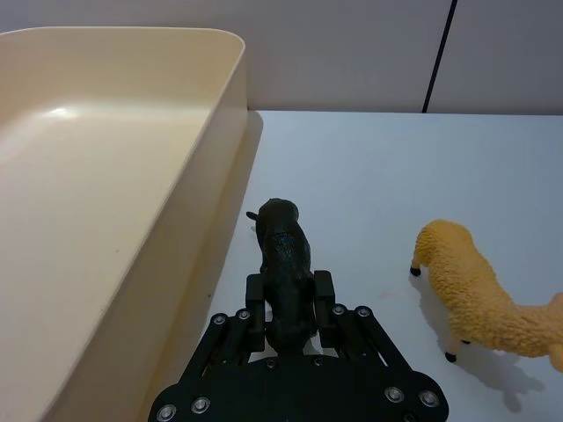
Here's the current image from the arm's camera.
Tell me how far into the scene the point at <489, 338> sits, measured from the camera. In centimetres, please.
14.0 centimetres.

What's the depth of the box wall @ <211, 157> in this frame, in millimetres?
208 millimetres.

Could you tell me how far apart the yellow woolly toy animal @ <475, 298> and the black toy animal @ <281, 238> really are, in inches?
3.5 inches.

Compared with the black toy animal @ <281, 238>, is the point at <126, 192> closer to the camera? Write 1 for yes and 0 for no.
0

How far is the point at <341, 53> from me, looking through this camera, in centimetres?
31.5 centimetres.

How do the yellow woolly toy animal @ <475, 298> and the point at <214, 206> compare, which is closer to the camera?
The yellow woolly toy animal @ <475, 298>.

